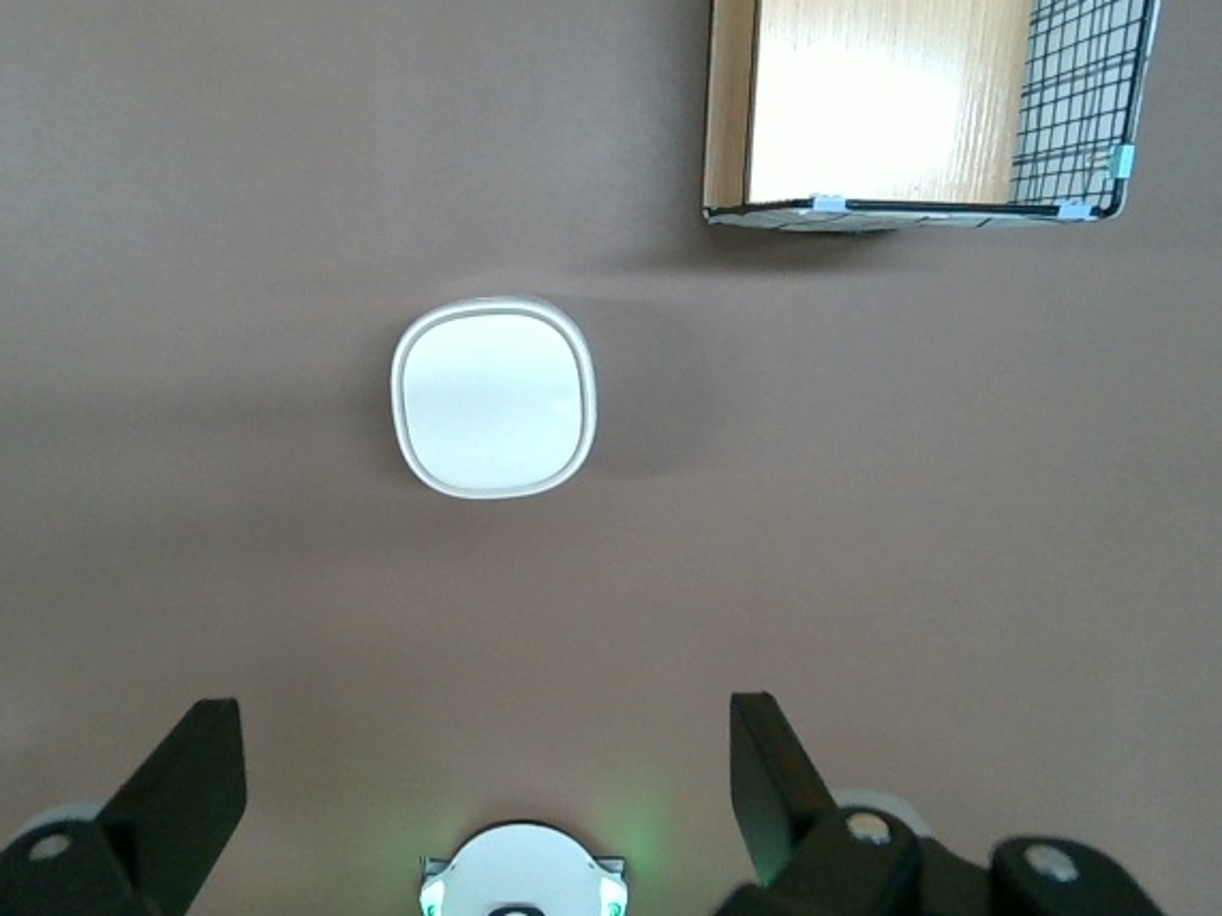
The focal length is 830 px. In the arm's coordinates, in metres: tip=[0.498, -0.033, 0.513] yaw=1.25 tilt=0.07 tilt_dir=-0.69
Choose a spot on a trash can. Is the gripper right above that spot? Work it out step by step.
Trash can: at (495, 399)
Where the gripper would land: (549, 368)
Gap right in the image: about -0.036 m
Gap up in the image: about -0.019 m
Image right, in the arm's axes = (cos(yaw), sin(yaw)) = (cos(1.25), sin(1.25)) = (0.315, 0.949)
Image up, in the arm's axes = (-sin(yaw), cos(yaw)) = (-0.949, 0.315)
Move = gap right * image right + gap up * image up = -0.036 * (0.315, 0.949) + (-0.019) * (-0.949, 0.315) = (0.007, -0.040) m
Target = tip + move = (0.498, -0.033) + (0.007, -0.040) = (0.505, -0.073) m
Distance to move = sqrt(0.007^2 + (-0.040)^2) = 0.041 m
Lined up (within 0.02 m)? 0.041 >= 0.02, so no
